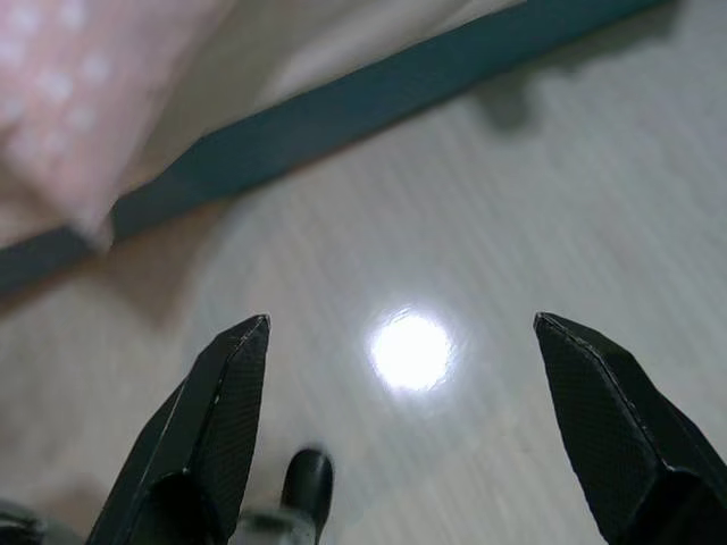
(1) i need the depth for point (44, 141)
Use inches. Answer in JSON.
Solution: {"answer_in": 12.3}
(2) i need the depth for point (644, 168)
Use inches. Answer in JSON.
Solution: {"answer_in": 32.6}
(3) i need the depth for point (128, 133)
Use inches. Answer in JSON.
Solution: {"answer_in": 13.1}
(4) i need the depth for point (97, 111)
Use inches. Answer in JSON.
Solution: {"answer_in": 12.4}
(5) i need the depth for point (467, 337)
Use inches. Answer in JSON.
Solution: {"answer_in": 27.7}
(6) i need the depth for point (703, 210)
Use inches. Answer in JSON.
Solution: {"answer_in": 31.8}
